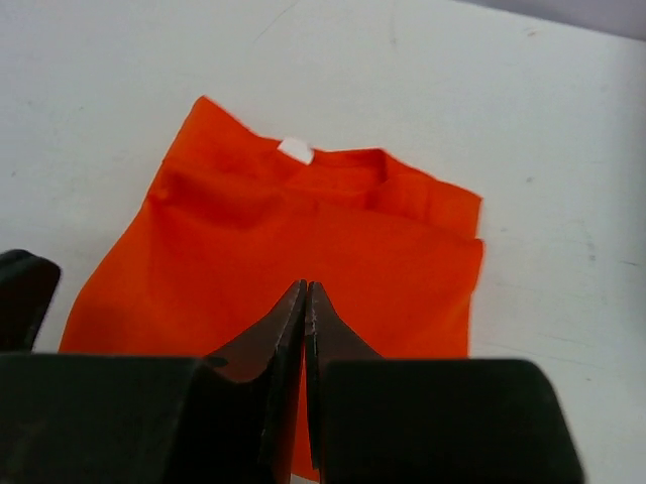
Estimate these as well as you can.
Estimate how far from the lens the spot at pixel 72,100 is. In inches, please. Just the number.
11.8
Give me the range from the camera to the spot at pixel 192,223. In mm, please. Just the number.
257
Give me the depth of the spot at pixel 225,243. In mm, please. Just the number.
255
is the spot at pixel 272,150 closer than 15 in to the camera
yes
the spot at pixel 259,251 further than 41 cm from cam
no
